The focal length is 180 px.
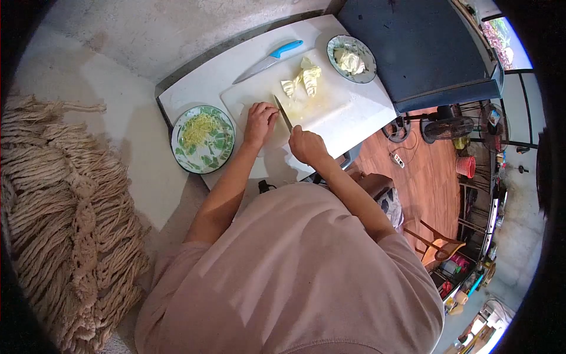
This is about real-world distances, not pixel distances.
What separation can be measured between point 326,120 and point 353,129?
0.116 m

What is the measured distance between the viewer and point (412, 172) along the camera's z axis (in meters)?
1.537

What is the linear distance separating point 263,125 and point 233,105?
0.474 ft

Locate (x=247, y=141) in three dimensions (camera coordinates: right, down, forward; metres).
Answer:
(-0.076, -0.092, 0.507)

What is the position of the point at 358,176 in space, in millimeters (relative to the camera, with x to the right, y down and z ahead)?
(749, 29, 1484)

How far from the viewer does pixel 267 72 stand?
0.540m

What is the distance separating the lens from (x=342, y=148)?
61.6cm

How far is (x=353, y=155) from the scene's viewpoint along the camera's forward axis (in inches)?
24.97

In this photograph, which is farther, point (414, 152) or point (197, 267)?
point (414, 152)

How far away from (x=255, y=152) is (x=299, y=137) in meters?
0.129

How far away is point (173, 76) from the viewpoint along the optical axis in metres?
0.589

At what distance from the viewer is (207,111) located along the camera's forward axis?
0.519m

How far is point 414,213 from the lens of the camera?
5.445 ft

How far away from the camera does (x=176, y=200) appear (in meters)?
0.416

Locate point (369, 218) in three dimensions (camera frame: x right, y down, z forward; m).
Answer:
(0.224, 0.105, 0.372)

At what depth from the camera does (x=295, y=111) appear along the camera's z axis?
56.4cm

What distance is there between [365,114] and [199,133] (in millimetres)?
595

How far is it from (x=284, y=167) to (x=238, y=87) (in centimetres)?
30.9

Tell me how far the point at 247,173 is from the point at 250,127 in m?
0.134
